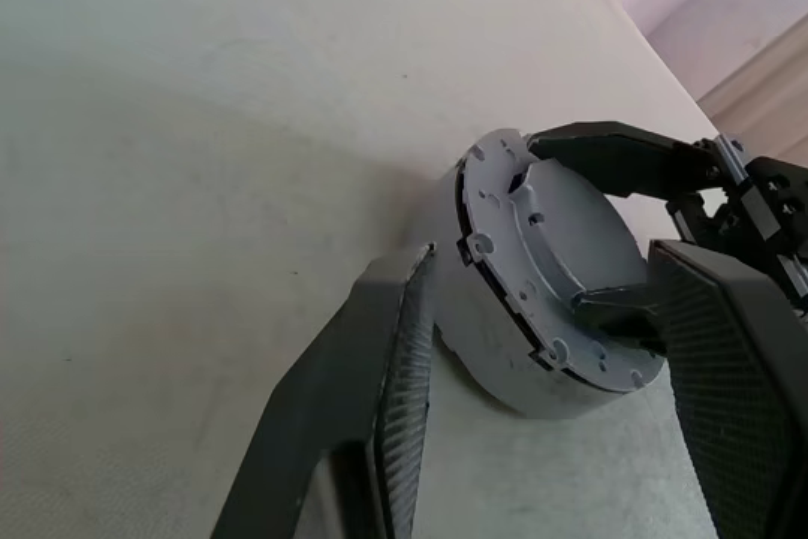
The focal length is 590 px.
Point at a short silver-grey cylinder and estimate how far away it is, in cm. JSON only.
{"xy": [527, 237], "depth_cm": 18.3}
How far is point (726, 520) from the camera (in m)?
0.073
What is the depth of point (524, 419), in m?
0.193
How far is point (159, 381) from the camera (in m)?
0.128
